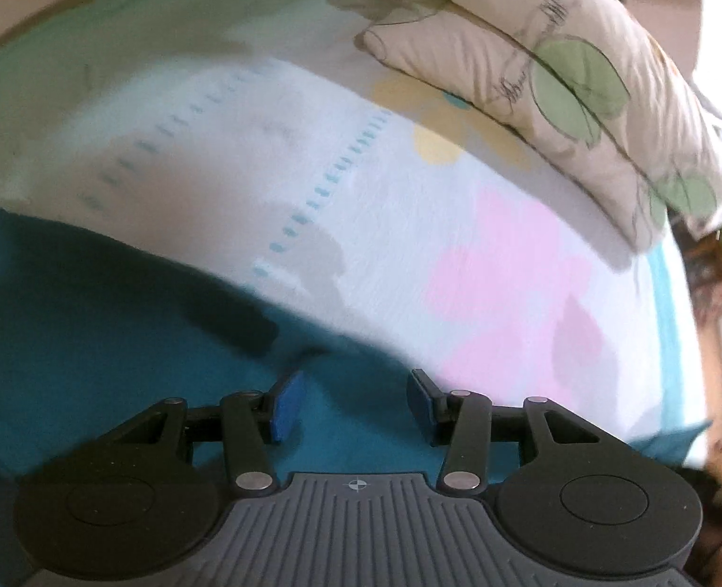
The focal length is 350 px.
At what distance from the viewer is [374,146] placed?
33.7 cm

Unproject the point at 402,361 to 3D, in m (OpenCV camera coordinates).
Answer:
(0.029, 0.047, 0.244)

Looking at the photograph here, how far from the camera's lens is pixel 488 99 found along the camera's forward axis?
429mm

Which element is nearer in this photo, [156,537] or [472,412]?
[156,537]

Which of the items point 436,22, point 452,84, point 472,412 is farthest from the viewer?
point 452,84

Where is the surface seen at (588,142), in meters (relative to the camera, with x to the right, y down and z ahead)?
(0.323, -0.217, 0.401)

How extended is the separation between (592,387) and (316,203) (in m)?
0.33

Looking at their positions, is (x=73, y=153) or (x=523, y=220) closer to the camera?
(x=73, y=153)

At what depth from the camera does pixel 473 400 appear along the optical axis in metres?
0.10

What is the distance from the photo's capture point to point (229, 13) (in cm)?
38.3

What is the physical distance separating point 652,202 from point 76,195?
728 mm

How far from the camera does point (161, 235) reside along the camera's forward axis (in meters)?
0.22

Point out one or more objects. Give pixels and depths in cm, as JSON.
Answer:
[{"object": "teal pants", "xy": [123, 359], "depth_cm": 16.5}, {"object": "leaf-printed pillow", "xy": [548, 76], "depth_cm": 36.3}]

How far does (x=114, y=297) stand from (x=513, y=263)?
342mm

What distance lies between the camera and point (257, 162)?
27.9cm

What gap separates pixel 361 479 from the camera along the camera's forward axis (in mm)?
63

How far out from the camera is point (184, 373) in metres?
0.18

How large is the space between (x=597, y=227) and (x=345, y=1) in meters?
0.61
